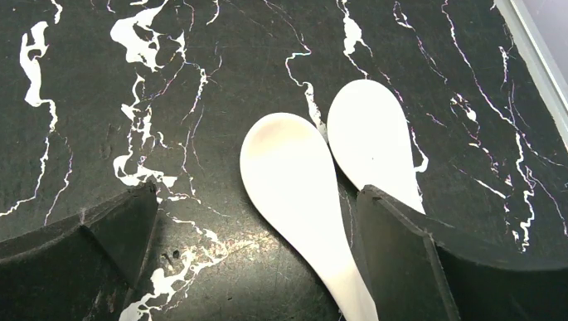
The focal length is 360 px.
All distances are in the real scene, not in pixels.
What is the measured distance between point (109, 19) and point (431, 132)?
19.2cm

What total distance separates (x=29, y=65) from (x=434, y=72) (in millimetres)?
227

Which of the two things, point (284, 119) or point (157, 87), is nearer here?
point (284, 119)

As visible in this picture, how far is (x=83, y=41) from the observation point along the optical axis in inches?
7.43

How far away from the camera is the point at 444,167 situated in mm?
197

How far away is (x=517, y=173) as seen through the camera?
203 millimetres

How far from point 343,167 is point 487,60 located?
0.133 m

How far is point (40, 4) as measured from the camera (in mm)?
192

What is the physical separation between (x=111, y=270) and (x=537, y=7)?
12.10 inches

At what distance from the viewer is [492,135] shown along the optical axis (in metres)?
0.209

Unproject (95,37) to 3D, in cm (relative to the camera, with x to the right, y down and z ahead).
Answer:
(-10.3, -6.7, 19.1)

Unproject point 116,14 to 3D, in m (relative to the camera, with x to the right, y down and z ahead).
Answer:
(-0.095, -0.083, 0.198)

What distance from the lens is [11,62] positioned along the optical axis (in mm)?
178

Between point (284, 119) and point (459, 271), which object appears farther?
point (284, 119)

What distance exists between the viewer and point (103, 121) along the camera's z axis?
17.5 cm

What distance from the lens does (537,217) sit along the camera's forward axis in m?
0.195

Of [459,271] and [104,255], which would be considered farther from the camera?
[104,255]

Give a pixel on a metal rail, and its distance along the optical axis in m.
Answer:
[551, 88], 0.228 m
